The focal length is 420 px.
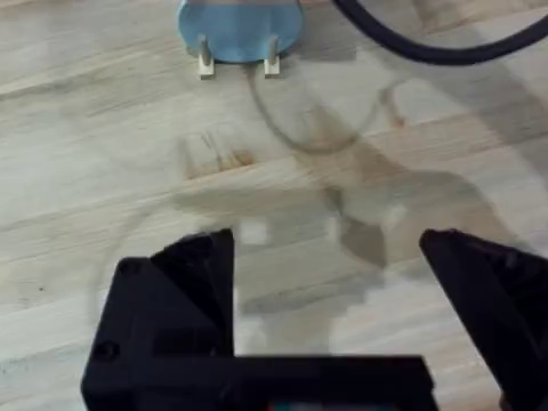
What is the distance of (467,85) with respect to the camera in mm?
467

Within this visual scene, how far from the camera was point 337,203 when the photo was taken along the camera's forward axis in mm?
448

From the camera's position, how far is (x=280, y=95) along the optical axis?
448 mm

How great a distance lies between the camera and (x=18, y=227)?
41.6 centimetres

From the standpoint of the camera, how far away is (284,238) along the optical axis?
44.2cm

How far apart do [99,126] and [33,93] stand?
0.262 ft

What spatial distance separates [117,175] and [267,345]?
9.45 inches

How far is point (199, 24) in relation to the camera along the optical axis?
1.217ft

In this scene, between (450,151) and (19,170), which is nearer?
(19,170)

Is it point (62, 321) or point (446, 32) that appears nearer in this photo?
point (62, 321)

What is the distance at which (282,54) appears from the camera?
451 mm

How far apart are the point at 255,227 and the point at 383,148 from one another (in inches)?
6.28

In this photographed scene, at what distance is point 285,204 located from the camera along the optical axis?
0.443m

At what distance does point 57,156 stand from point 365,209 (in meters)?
0.332

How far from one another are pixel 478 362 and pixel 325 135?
286 millimetres

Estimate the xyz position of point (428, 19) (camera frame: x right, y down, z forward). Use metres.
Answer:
(0.165, -0.199, 0.466)

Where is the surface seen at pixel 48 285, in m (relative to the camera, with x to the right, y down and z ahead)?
(-0.237, 0.085, 0.417)

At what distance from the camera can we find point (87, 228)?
0.423m

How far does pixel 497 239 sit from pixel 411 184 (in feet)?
0.348

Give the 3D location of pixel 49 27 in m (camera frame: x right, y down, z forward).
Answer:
(-0.241, -0.191, 0.429)
